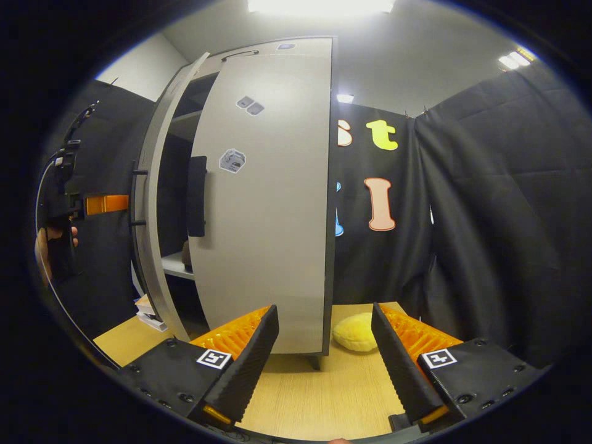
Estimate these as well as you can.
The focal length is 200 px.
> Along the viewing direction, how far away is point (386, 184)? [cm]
Approx. 95.0 centimeters.
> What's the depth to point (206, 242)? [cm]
Approx. 28.1 centimeters.
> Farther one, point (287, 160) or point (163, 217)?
Point (163, 217).
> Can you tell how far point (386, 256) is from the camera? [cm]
Approx. 92.7 centimeters.
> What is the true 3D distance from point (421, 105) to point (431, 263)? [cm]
Approx. 124.5 centimeters.
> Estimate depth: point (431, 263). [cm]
Approx. 82.5 centimeters.
